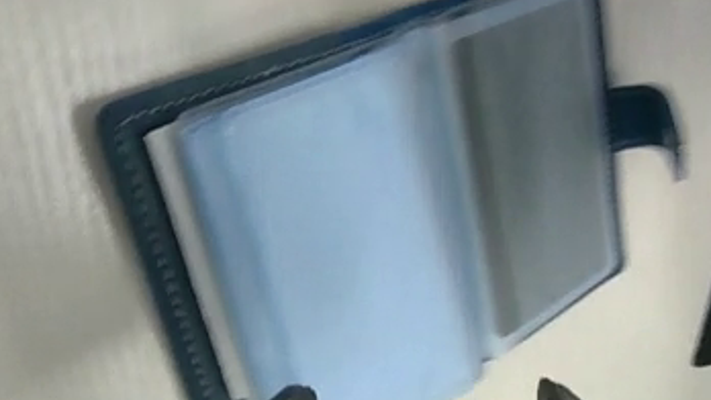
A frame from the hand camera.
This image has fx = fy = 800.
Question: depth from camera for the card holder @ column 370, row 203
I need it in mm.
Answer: 189 mm

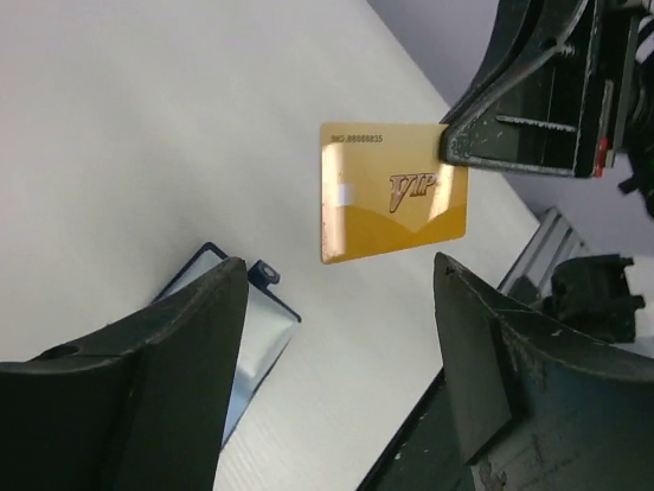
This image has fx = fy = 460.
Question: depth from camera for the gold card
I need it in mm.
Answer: 191 mm

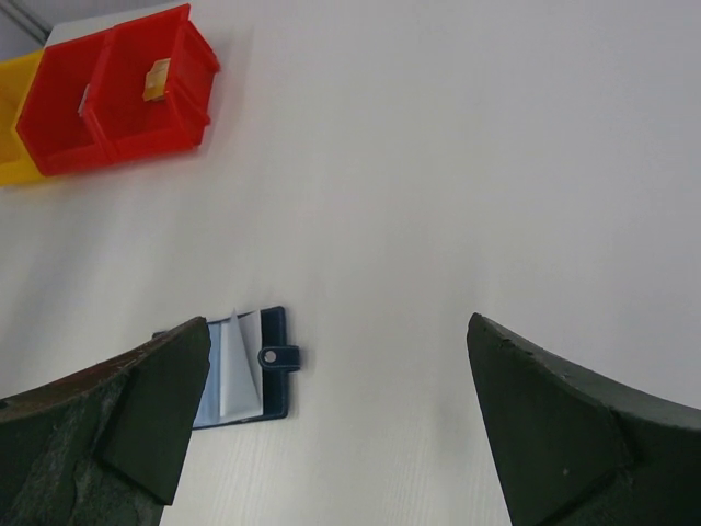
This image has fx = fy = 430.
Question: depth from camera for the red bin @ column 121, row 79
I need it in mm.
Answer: 559 mm

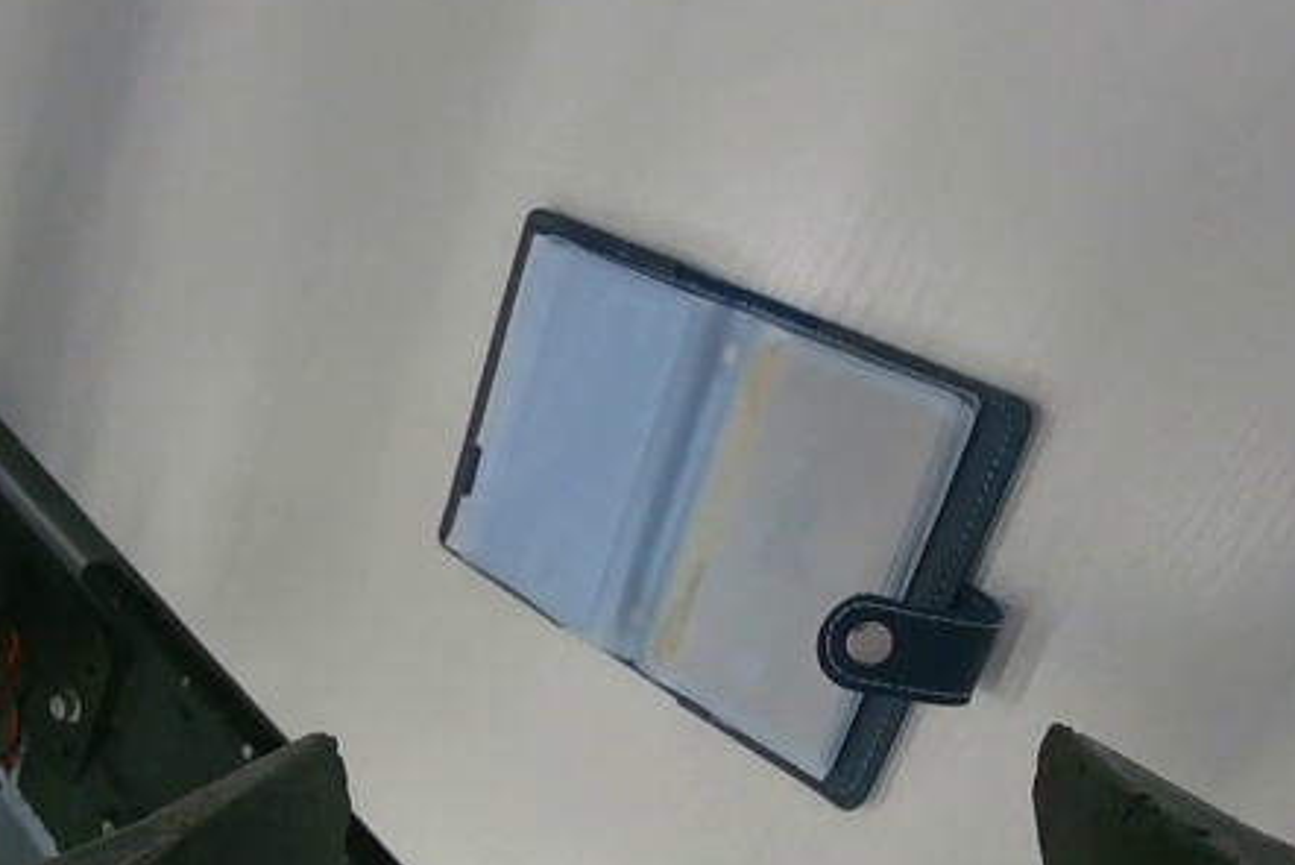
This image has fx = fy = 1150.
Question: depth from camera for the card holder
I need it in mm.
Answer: 290 mm

